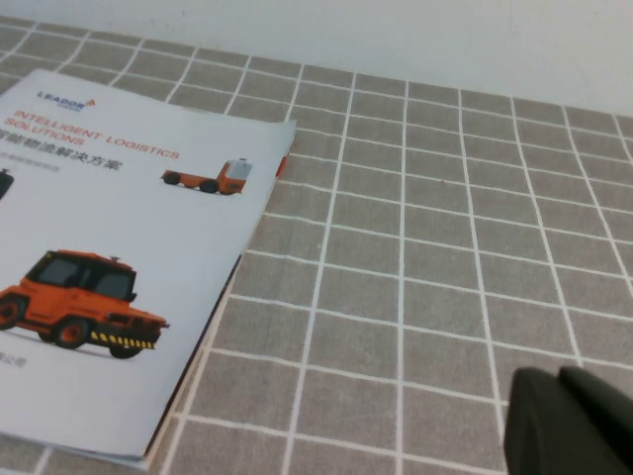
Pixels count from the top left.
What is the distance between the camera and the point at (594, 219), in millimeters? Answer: 450 millimeters
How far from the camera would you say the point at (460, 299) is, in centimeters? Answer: 36.3 centimeters
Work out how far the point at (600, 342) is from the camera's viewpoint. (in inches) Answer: 13.9 inches
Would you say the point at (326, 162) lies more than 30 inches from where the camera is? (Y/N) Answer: N
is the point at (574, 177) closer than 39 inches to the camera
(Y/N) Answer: Y
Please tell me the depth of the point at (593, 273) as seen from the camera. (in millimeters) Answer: 401 millimeters
